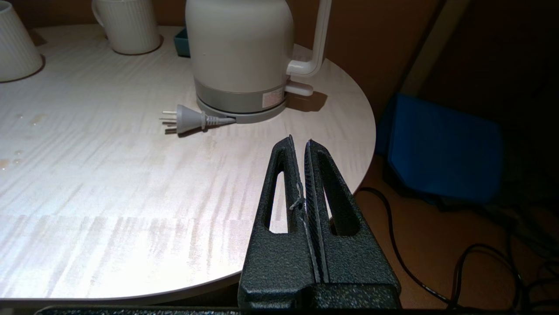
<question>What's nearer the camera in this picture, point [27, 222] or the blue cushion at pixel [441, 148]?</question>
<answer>point [27, 222]</answer>
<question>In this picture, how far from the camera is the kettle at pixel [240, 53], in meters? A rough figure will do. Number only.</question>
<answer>0.32</answer>
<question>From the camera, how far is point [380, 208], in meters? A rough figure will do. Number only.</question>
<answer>0.65</answer>
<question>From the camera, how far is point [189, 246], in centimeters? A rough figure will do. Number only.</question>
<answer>26</answer>
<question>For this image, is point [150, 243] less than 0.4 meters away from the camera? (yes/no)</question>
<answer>Yes</answer>
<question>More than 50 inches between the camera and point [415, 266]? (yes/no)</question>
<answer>No</answer>
